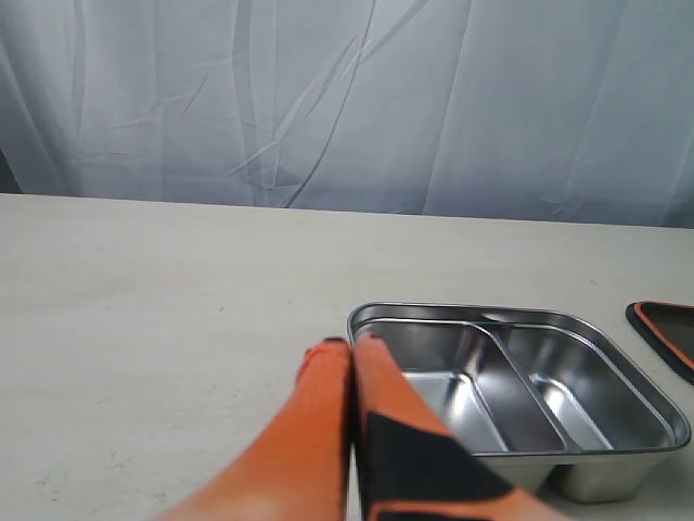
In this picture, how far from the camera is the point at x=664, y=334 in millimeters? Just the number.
573

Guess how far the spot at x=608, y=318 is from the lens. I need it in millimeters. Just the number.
592

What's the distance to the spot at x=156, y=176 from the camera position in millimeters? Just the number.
741

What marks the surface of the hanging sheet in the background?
Creases and wrinkles

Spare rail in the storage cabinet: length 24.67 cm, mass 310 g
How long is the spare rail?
24.67 cm

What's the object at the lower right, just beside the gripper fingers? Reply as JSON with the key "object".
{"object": "metal tray with two compartments"}

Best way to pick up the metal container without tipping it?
Grip the rim, keep it level

